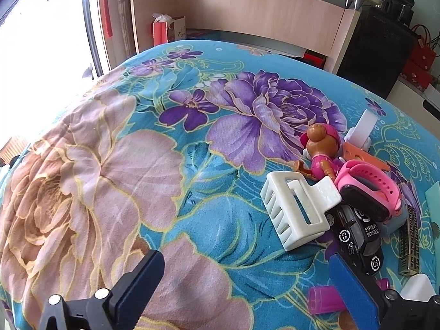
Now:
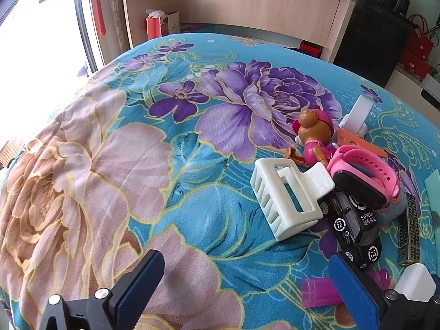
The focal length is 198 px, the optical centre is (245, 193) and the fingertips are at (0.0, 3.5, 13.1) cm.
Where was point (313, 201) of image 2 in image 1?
[321, 214]
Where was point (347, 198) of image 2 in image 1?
[352, 210]
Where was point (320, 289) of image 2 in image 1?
[326, 297]
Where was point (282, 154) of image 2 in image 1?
[290, 166]
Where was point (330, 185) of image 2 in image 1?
[337, 198]
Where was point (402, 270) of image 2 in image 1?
[403, 280]
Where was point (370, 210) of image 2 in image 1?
[374, 222]
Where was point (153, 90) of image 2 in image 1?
[164, 97]
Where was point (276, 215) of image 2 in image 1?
[286, 226]
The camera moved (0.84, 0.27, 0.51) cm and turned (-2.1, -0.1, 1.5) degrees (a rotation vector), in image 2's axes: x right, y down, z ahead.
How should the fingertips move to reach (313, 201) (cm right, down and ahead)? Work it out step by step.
Match in image 1: (321, 214)
Lens distortion: small
Without the rotation = (321, 214) rotated by (2.1, 0.1, -1.5) degrees = (322, 205)
Disparity in x = 322 - 313 = 9 px, too small to triangulate
Depth ~ 13.0 cm
Right of the camera ~ 4.7 cm
Down from the camera ~ 0.6 cm
From the fingertips = (right, down, depth) - fingertips = (4.7, 0.6, 13.0) - (0.0, 3.5, 13.1) = (4.7, -2.9, -0.1) cm
Would closing now pinch that exact spot? no
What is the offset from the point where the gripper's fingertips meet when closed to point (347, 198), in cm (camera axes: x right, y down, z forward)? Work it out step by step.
Match in image 1: (352, 210)
Lens distortion: too large to triangulate
Depth ~ 13.1 cm
Right of the camera ~ 7.4 cm
Down from the camera ~ 0.3 cm
From the fingertips = (right, down, depth) - fingertips = (7.4, 0.3, 13.1) - (0.0, 3.5, 13.1) = (7.4, -3.2, 0.0) cm
Would closing now pinch that exact spot? no
